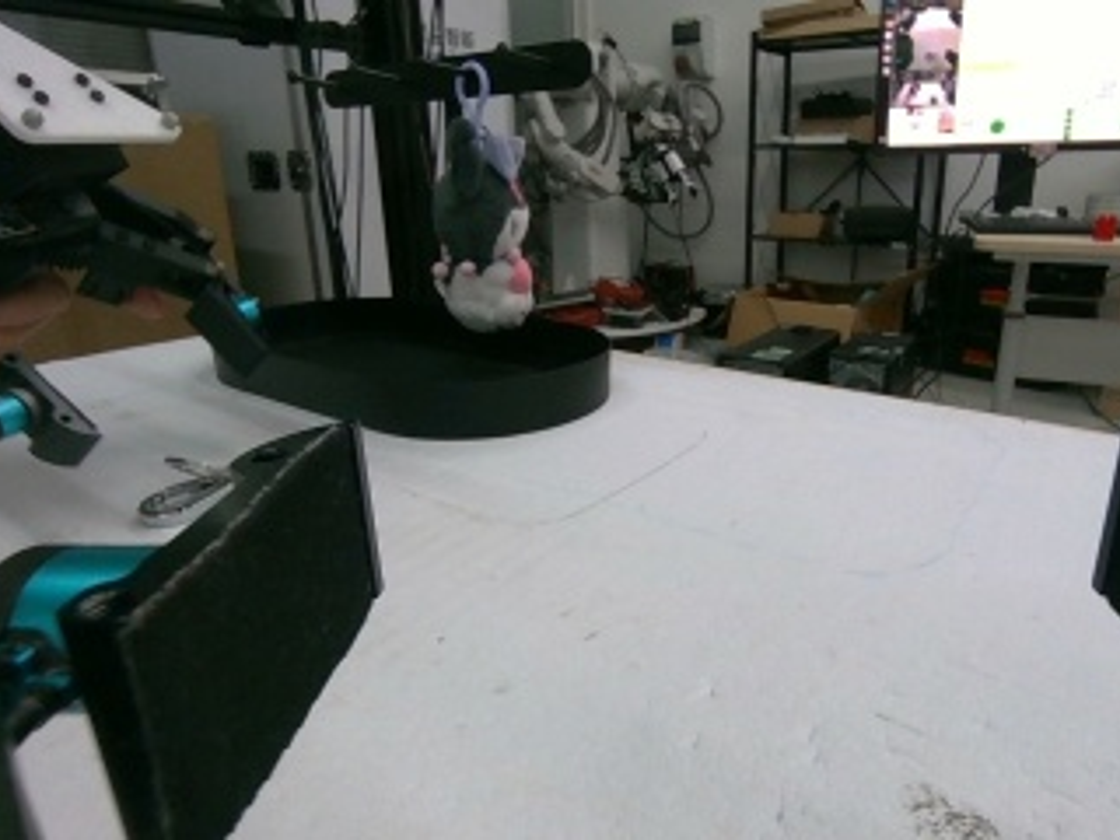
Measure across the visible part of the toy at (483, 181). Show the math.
Physical size ≈ 15.5 cm
Edge pixels: (483, 68), (483, 330)
Size in pixels = 330 − 68 = 262 px
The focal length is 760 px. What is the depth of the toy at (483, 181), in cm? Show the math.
Depth = focal length × physical size ÷ size in pixels = 760 × 15.5 ÷ 262 = 45.0 cm
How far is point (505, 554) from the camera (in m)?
0.27
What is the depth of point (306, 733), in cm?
18.8
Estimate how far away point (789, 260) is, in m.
3.35
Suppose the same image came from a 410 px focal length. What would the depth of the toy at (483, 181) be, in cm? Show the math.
Depth = focal length × physical size ÷ size in pixels = 410 × 15.5 ÷ 262 = 24.3 cm
